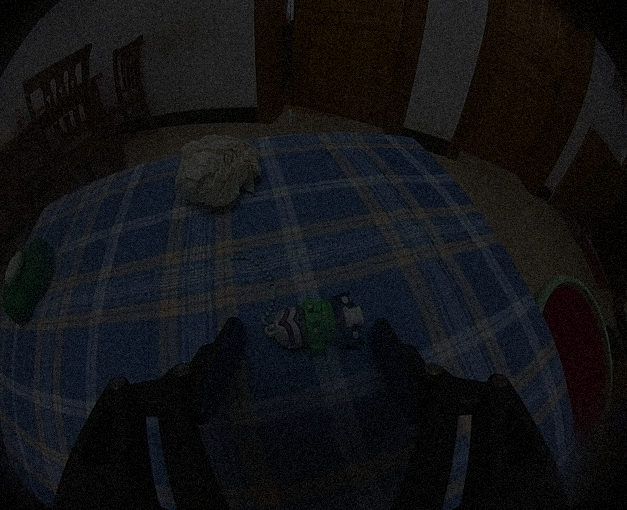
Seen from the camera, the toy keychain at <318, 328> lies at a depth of 11.0 centimeters.
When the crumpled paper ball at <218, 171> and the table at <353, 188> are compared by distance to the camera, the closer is the crumpled paper ball.
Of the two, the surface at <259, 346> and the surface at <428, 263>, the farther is the surface at <428, 263>.
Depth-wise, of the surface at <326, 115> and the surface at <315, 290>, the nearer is the surface at <315, 290>.
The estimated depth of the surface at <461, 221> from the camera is 18.1 centimeters.
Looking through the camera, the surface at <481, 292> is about 13.9 centimeters away.
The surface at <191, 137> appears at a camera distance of 139.3 centimeters.
